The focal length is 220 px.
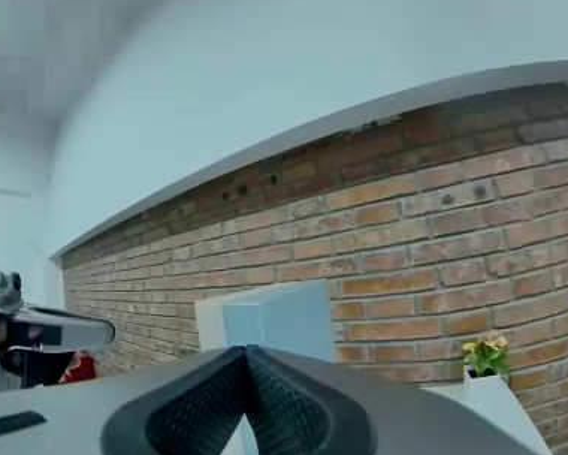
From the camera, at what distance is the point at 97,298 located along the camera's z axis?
3.935 feet

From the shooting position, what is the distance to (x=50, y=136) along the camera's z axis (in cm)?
174.6

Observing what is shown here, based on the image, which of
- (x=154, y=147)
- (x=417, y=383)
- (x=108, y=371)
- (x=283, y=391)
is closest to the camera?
(x=283, y=391)

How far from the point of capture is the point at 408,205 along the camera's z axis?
543 mm

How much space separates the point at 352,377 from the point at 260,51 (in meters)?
0.790

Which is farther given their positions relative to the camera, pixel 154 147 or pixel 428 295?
pixel 154 147

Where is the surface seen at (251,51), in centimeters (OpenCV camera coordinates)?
(-8.3, -55.1, 60.8)

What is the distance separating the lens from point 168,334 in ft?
2.789

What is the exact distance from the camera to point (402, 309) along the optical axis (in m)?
0.520

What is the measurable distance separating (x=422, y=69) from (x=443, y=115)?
16.0 centimetres

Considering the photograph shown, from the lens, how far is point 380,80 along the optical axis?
0.453 meters

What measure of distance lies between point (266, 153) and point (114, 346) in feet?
4.769

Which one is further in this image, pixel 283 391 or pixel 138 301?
pixel 138 301

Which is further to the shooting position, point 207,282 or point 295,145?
point 207,282

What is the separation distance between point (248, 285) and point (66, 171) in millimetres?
2010

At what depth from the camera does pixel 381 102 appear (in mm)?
476

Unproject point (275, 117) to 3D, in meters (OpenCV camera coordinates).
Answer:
(-0.016, -0.283, 0.556)

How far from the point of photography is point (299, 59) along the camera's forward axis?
538mm

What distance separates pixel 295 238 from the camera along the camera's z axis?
661 millimetres

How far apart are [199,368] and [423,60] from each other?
2.123ft

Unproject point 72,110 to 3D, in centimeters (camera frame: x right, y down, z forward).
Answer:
(-213.2, -127.9, 159.5)

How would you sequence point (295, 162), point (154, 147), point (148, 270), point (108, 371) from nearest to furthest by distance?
point (295, 162) → point (154, 147) → point (148, 270) → point (108, 371)

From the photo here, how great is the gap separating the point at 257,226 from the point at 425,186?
485 millimetres
